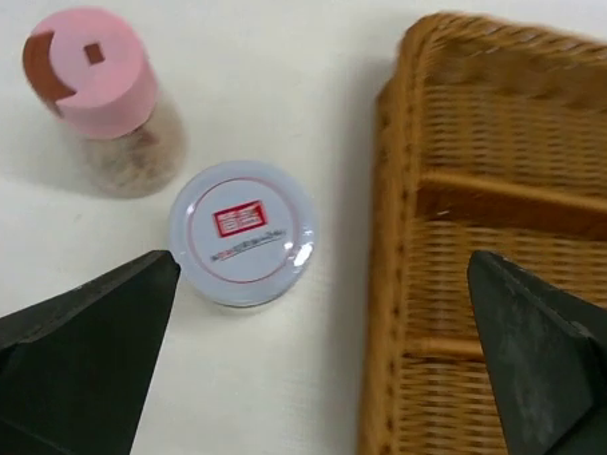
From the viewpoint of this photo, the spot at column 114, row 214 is 30.8 cm away.
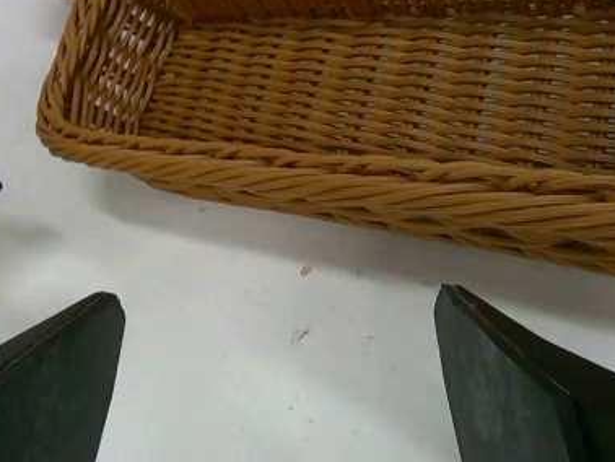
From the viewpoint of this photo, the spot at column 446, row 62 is 25.9 cm away.
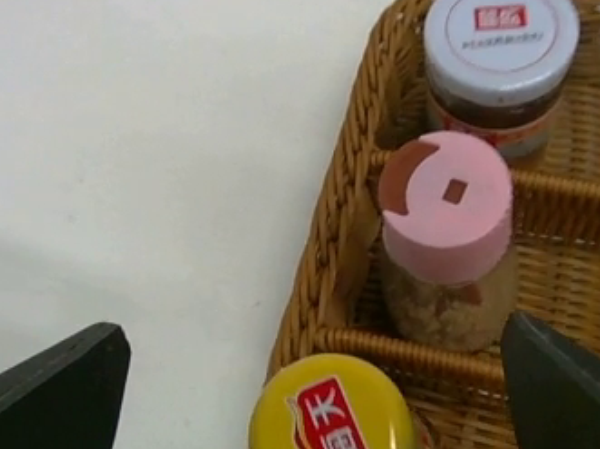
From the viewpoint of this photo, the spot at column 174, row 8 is 47.2 cm away.
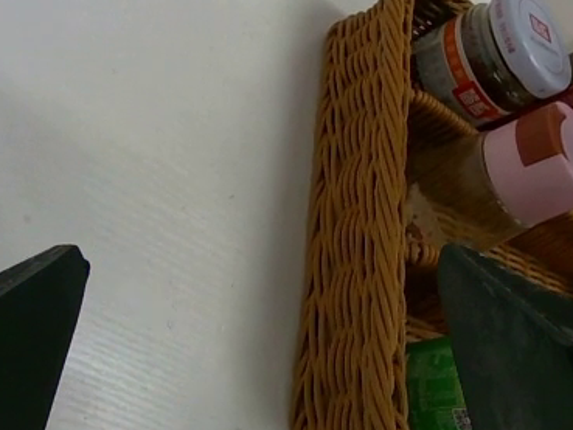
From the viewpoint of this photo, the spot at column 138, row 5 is 28.0 cm away.
